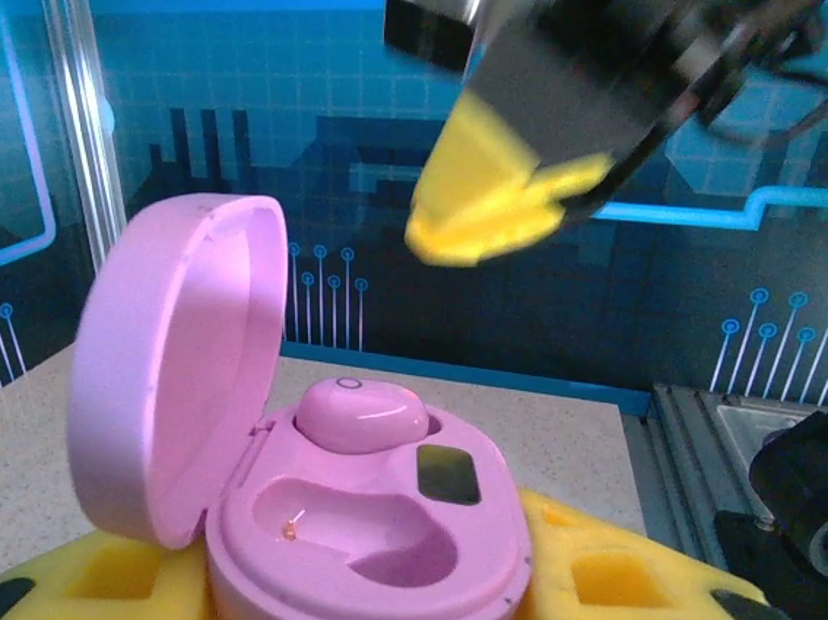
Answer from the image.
What's the overall length of the pink earbud at <352, 416>?
A. 76 millimetres B. 40 millimetres C. 142 millimetres D. 21 millimetres
D
Between the pink earbud at <352, 416> and the lid at <151, 333>, what's closest to the camera?
A. the lid B. the pink earbud
A
Please tell me the depth of the pink charging case at <358, 515> as seen from the camera.
A. 79 millimetres B. 173 millimetres C. 375 millimetres
A
Next, the distance between the pink charging case at <358, 515> and the lid at <151, 333>.
A. 18 millimetres B. 180 millimetres C. 83 millimetres D. 39 millimetres
D
